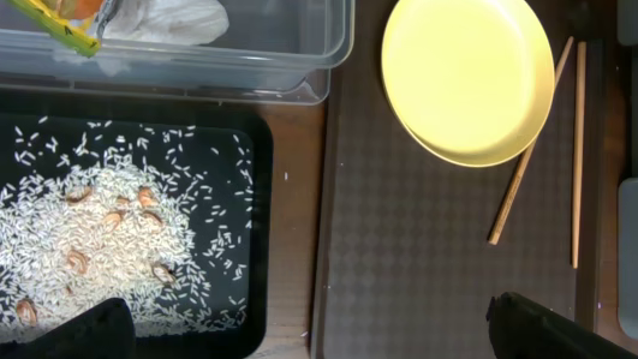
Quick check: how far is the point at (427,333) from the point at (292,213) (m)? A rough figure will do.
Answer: 0.17
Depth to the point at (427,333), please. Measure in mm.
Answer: 365
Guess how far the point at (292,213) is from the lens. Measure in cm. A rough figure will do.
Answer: 34
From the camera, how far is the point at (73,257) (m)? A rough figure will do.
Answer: 0.29
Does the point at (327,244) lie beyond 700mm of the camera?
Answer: No.
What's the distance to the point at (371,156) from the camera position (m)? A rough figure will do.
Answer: 0.36
